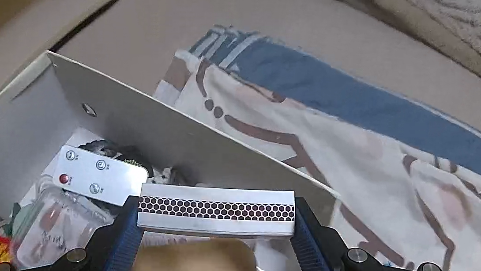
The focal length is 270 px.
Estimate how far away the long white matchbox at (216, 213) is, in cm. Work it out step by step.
Real size ~ 1.9 cm
Edges: (215, 236), (218, 188)
Size in the image = sqrt((218 - 215)**2 + (236 - 188)**2) = 48 px
Distance = focal length * real size / size in the image = 270 * 1.9 / 48 = 10.7 cm
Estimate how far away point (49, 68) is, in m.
0.211
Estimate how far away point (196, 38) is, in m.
0.396
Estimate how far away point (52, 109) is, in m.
0.238
